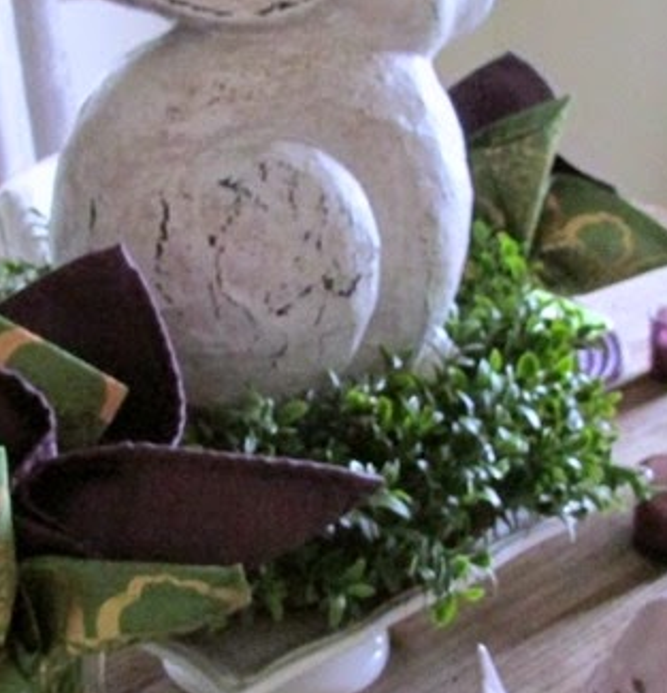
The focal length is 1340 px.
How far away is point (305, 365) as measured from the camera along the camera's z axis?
2.17 ft

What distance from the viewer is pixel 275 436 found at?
64cm

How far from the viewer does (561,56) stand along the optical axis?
2756mm

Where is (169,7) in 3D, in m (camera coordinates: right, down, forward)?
(-0.08, -0.16, 0.63)

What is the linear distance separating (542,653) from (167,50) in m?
0.36

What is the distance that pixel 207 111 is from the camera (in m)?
0.63

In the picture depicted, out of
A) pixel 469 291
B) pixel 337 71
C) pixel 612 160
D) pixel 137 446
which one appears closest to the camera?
pixel 137 446

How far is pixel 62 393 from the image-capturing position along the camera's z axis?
1.49ft

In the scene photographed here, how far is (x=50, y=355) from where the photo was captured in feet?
1.49

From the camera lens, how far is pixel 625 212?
83 cm

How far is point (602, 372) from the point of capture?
3.19 feet

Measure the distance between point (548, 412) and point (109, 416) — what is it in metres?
0.29

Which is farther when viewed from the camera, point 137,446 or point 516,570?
point 516,570

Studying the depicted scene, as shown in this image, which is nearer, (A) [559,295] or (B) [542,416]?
(B) [542,416]

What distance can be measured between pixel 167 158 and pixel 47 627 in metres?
0.28

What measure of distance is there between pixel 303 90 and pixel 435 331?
15 centimetres

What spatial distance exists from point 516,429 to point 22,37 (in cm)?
159

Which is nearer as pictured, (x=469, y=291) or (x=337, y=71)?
(x=337, y=71)

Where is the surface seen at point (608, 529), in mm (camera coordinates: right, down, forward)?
(166, 111, 806)

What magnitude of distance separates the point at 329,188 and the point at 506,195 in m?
0.24

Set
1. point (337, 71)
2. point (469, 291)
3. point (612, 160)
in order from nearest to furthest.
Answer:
1. point (337, 71)
2. point (469, 291)
3. point (612, 160)

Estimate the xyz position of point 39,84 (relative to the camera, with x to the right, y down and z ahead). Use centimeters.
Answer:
(-45, -40, 209)

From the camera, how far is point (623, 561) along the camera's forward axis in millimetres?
774
